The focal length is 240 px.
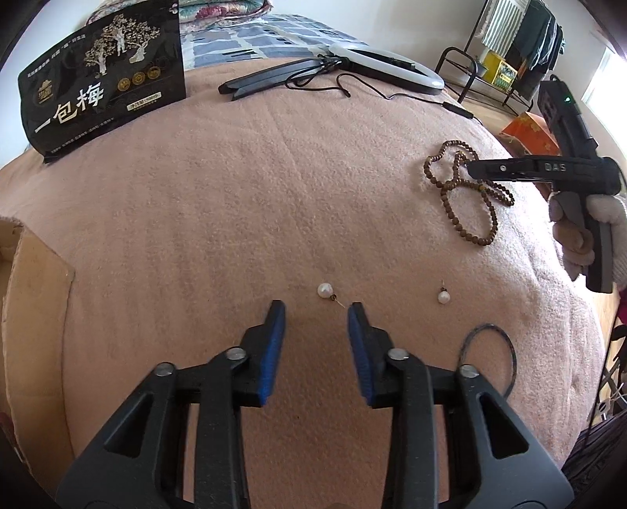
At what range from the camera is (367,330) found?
94mm

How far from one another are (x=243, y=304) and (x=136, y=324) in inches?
2.75

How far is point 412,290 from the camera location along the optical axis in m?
0.147

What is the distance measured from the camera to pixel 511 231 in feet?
0.647

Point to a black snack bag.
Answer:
(102, 74)

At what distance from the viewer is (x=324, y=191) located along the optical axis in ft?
0.581

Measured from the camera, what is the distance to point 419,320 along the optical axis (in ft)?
0.451

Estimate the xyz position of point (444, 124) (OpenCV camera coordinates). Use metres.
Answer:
(0.191, -0.181, 0.285)

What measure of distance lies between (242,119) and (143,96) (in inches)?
5.54

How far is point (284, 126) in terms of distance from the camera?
214 millimetres

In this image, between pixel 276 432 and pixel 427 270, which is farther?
pixel 427 270

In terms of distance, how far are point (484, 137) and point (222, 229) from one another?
0.421 m

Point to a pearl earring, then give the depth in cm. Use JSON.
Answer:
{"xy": [325, 291], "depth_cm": 13.5}

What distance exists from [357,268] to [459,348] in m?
0.091

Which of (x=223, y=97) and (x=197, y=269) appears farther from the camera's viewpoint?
(x=223, y=97)

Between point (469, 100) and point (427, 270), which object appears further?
point (469, 100)

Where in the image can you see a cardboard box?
[28, 305]

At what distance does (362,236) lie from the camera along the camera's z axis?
162mm

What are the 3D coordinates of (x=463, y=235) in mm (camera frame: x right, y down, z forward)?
(126, -10, 177)

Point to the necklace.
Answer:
(463, 196)

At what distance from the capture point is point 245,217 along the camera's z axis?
15.6 centimetres

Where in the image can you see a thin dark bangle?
(490, 352)
